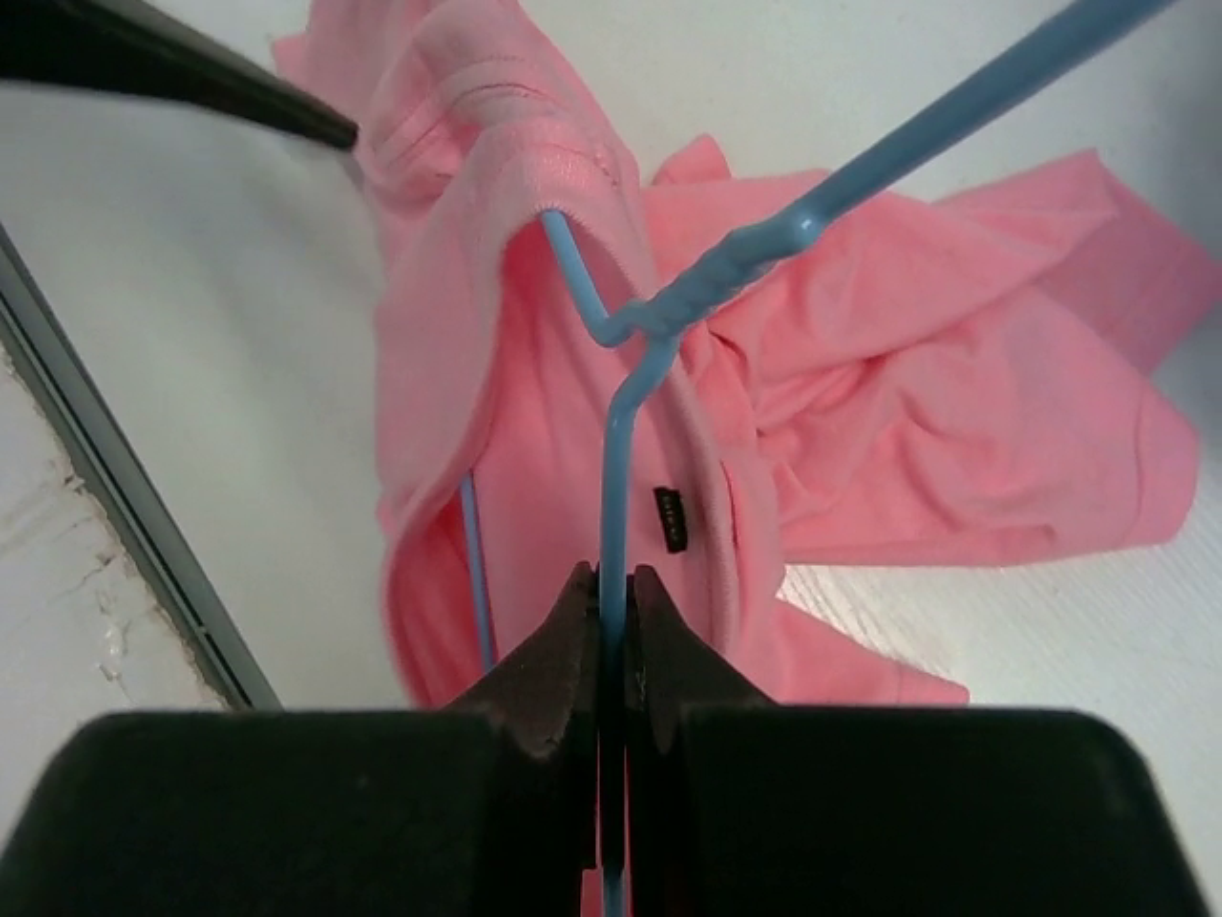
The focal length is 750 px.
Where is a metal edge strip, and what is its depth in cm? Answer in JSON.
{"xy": [35, 342], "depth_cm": 31.6}
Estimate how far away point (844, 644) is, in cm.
26.9
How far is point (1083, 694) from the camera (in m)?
0.263
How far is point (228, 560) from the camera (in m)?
0.294
